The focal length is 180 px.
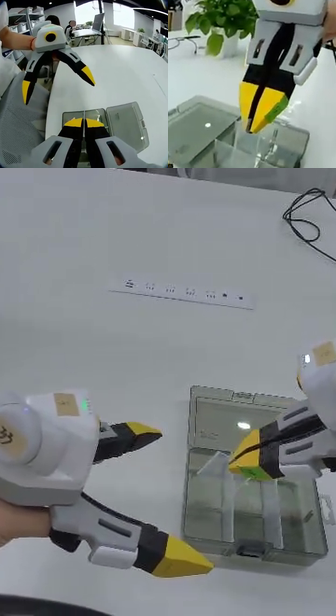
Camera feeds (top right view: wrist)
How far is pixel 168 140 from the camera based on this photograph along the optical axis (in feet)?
0.74

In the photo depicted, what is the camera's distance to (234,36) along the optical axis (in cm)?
71.9

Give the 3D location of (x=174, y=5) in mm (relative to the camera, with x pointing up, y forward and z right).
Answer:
(2274, 4392, -2319)

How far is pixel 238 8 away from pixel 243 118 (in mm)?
558

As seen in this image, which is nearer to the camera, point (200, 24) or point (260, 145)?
point (260, 145)

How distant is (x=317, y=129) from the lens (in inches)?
14.01

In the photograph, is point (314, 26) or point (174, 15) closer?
point (314, 26)

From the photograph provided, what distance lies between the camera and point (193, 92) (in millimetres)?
421

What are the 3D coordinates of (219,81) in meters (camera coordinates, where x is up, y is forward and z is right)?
(0.009, 0.508, -0.094)

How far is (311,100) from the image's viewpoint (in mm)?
487

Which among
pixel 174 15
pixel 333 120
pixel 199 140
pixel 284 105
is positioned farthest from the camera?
pixel 174 15

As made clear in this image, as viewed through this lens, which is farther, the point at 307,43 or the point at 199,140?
the point at 199,140

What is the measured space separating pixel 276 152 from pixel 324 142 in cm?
11.1

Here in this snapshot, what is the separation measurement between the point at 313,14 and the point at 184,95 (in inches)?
13.57

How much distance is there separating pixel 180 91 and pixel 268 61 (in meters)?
0.31

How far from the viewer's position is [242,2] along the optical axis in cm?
63.5

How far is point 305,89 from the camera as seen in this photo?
1.828ft

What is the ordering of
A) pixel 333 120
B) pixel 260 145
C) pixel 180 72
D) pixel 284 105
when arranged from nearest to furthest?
pixel 284 105
pixel 260 145
pixel 333 120
pixel 180 72

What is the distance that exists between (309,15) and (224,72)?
0.45 metres

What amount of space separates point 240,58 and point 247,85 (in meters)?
0.59

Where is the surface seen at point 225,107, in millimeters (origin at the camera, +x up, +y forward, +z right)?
(-45, 329, -50)

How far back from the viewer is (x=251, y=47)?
0.639 ft

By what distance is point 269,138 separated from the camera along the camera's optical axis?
11.70 inches
